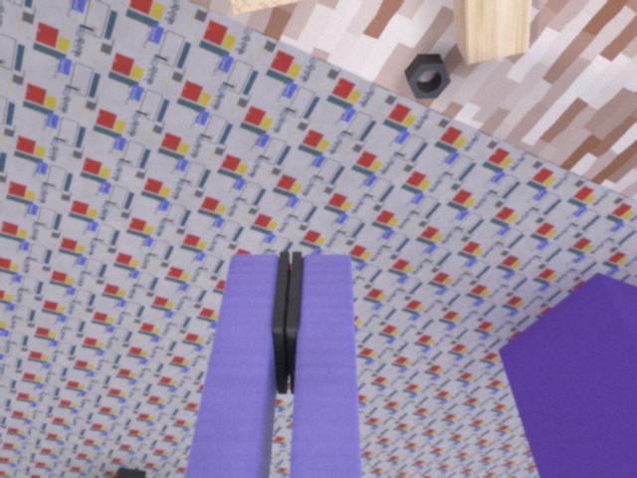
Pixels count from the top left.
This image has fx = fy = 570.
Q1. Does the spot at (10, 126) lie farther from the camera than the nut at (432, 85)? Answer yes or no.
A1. Yes.

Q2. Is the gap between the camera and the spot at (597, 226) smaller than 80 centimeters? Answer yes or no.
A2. No.

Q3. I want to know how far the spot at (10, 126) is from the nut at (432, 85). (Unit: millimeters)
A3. 1369 millimeters.

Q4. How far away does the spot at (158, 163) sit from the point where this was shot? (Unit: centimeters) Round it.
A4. 155 centimeters.

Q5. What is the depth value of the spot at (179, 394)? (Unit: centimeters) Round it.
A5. 245 centimeters.

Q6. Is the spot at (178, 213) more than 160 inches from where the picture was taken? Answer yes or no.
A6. No.

